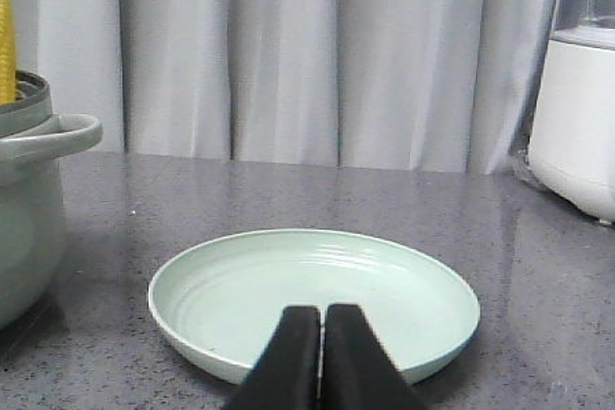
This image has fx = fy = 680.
1. right of the claw: the white plate at (x=219, y=299)? (yes/no)
No
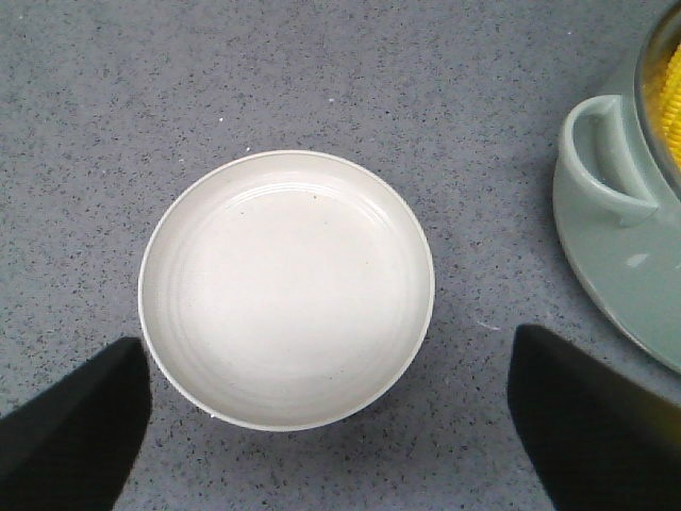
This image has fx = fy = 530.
2. right of the claw: the white plate at (x=287, y=281)? (yes/no)
No
